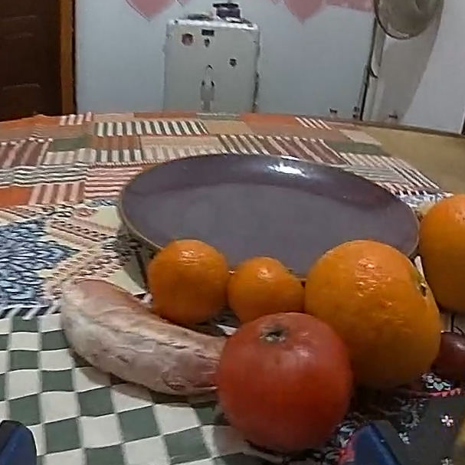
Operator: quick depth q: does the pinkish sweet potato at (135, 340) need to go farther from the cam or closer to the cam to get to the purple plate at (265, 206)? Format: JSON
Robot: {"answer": "farther"}
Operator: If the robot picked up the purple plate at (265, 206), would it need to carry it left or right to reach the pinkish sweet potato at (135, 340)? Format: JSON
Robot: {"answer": "left"}
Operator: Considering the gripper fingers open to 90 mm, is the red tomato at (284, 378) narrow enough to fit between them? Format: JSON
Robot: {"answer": true}
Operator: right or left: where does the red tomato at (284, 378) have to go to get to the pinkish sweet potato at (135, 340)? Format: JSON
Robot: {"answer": "left"}
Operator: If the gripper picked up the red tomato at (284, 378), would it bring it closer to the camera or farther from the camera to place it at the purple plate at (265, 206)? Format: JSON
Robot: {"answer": "farther"}
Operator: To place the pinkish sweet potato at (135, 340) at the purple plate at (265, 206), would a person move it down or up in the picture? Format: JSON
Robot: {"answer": "up"}
